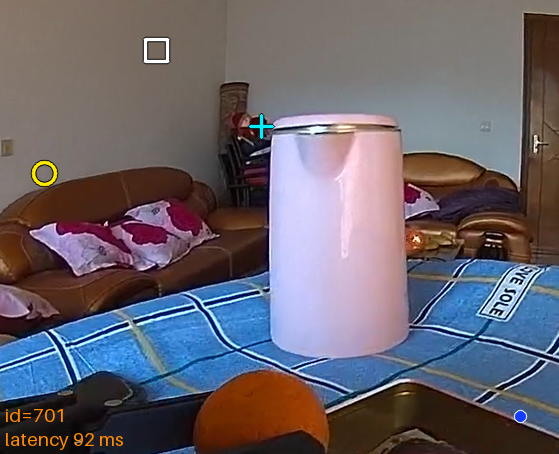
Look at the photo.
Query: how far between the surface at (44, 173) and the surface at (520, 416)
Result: My estimate is 3.13 meters.
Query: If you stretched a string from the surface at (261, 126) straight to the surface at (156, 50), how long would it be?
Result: The distance is about 1.10 meters.
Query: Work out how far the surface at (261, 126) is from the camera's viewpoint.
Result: The camera is 4.41 meters from the surface at (261, 126).
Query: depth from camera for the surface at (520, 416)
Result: I'd say 0.32 meters.
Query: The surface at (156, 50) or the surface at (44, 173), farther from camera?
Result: It's the surface at (156, 50).
